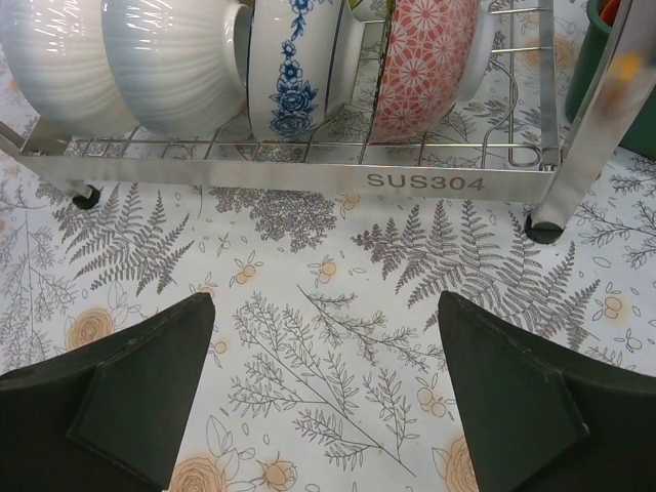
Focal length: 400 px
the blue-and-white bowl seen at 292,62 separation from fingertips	14 cm
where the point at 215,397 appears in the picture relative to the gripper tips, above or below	below
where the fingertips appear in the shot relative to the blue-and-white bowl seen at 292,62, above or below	below
